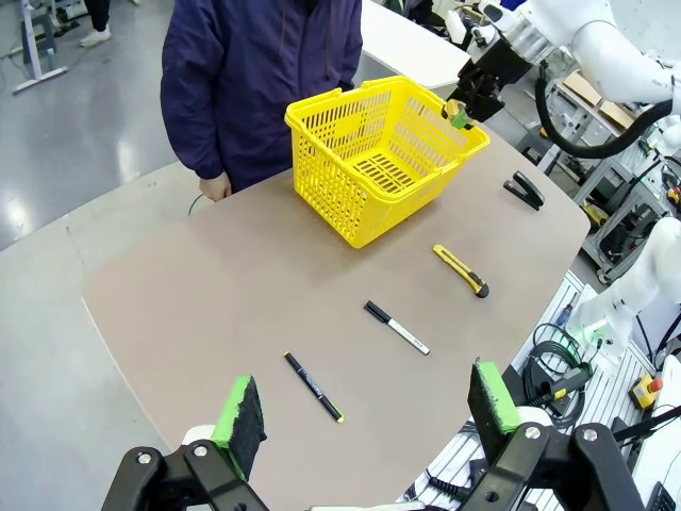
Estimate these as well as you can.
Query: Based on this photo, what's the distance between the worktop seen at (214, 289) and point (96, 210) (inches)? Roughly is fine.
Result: 57 inches
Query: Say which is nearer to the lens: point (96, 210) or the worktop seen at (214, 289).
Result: The worktop seen at (214, 289)
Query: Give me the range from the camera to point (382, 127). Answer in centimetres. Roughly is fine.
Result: 85 centimetres
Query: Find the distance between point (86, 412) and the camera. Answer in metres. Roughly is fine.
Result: 1.14 metres
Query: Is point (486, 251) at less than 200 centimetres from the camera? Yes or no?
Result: Yes
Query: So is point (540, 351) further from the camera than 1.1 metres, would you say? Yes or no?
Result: No
